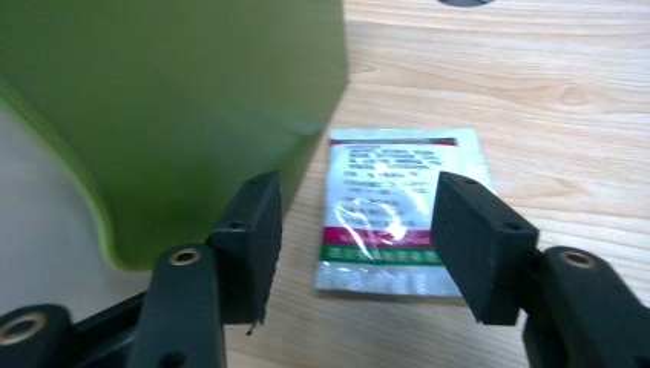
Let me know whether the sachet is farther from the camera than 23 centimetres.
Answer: no
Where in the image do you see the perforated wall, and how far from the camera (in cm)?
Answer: no perforated wall visible
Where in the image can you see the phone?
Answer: not in view
